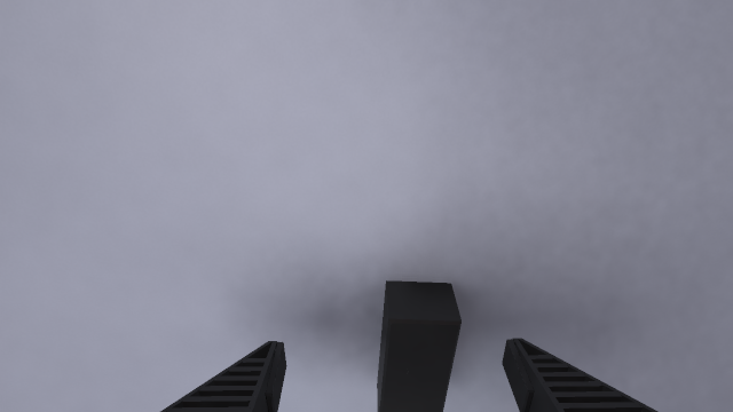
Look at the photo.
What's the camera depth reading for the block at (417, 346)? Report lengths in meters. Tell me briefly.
0.14 meters from the camera.
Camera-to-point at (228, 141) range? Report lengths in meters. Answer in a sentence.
Its depth is about 0.13 meters.
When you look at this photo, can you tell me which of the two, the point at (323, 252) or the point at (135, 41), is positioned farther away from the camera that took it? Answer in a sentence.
The point at (323, 252) is the more distant one.
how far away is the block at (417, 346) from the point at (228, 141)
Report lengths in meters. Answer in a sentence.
It's about 0.09 meters.
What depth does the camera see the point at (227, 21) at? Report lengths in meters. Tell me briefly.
Looks like 0.11 meters.
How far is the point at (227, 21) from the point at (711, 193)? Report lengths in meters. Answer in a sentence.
I'd say 0.16 meters.
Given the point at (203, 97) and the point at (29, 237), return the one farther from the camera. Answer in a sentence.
My answer is the point at (29, 237).
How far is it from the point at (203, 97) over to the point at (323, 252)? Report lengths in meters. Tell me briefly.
Roughly 0.06 meters.
